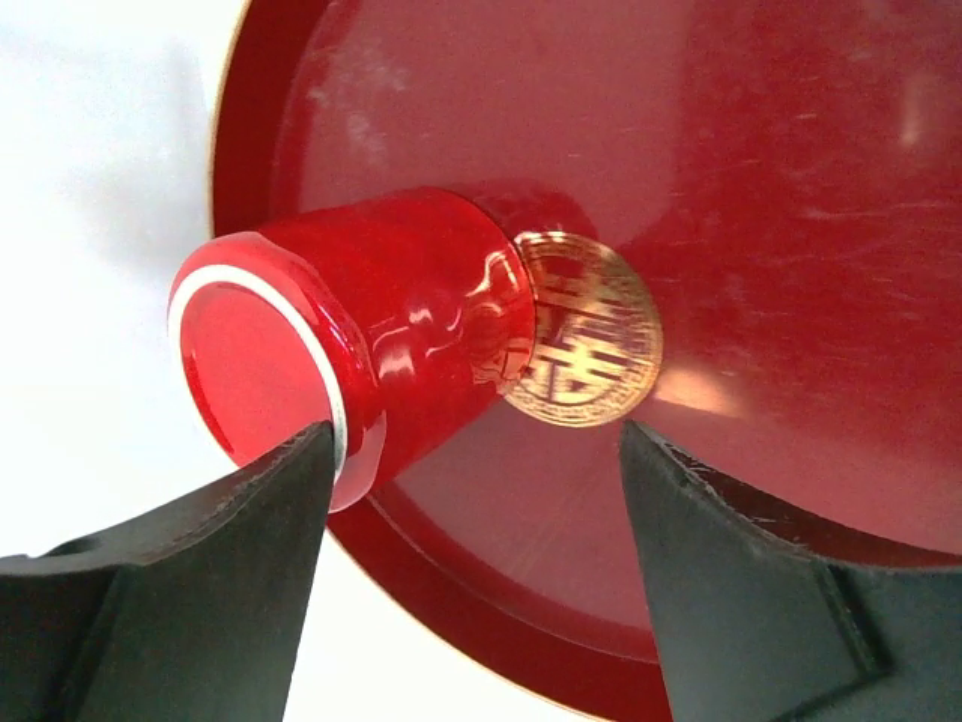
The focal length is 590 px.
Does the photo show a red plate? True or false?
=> true
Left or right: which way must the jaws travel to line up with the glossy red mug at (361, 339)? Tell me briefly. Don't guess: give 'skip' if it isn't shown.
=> From the hand's current position, the glossy red mug at (361, 339) is to the left.
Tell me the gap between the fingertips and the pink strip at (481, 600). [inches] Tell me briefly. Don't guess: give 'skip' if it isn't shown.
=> skip
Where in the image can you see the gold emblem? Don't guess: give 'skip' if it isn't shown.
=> (579, 333)
